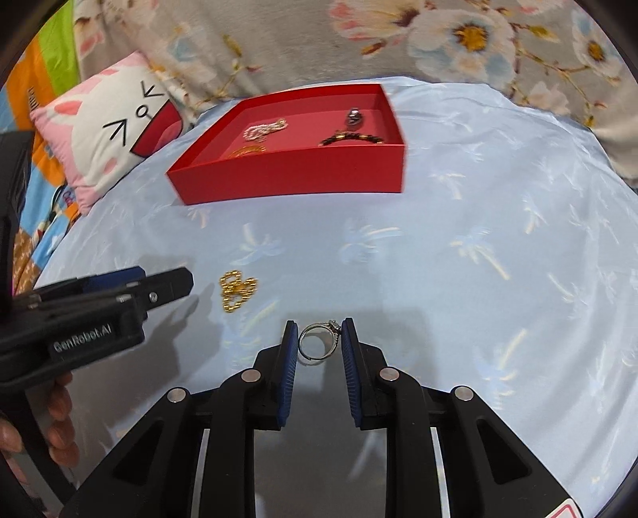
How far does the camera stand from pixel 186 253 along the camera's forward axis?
202 mm

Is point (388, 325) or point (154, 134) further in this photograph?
point (154, 134)

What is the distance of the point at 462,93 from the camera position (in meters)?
0.302

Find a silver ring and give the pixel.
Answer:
[319, 343]

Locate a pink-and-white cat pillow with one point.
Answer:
(107, 134)

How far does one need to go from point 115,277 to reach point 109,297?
102mm

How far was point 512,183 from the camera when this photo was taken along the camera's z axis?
19.6 centimetres

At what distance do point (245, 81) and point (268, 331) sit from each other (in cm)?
56.6

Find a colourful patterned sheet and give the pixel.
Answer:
[28,120]

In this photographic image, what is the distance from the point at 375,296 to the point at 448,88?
0.414 meters

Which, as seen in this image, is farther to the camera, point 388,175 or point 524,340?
point 388,175

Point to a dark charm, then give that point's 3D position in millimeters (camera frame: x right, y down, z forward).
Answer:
[355,116], at (49, -215, 302)

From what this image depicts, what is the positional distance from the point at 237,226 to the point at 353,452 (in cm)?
19.5

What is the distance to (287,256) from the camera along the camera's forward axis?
18.2 cm

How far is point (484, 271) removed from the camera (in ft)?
0.487

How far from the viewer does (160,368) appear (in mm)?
136

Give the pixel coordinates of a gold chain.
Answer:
(236,291)

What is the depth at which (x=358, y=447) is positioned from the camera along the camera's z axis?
3.90 inches

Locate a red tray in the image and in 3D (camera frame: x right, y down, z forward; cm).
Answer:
[286,175], at (-3.1, -8.3, 20.9)

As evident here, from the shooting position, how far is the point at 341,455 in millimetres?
97

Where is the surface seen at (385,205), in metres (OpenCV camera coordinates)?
(0.055, -0.053, 0.201)

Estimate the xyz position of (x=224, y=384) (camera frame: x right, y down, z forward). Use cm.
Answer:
(-3.2, 3.9, 7.1)
